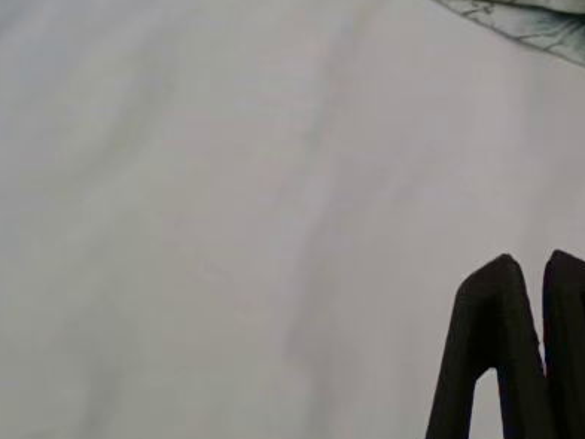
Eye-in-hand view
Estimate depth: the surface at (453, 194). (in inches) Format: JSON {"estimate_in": 11.4}
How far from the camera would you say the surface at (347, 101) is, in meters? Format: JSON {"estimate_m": 0.318}
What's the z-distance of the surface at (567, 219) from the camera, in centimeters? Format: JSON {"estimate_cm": 27.7}
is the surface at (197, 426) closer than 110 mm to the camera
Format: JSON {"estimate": false}
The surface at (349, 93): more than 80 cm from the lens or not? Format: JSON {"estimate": false}
